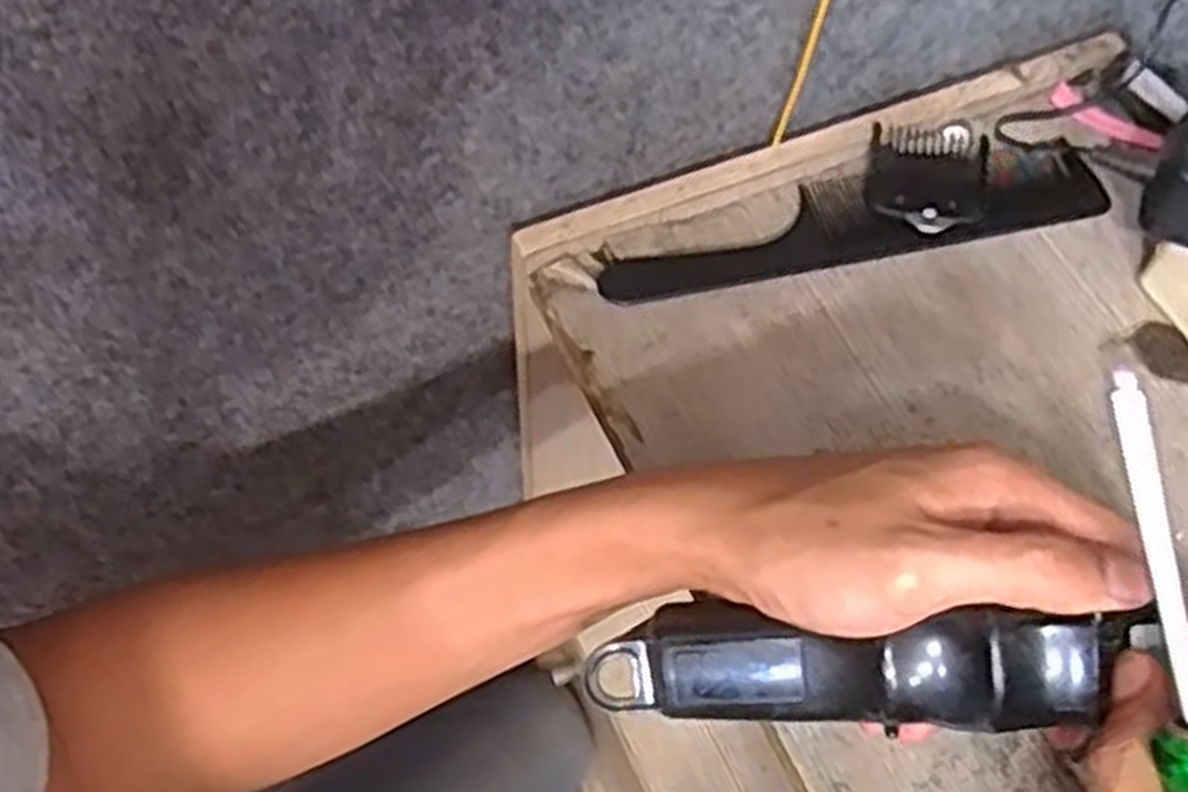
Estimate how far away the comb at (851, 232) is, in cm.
46.2
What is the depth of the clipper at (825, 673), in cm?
34.2
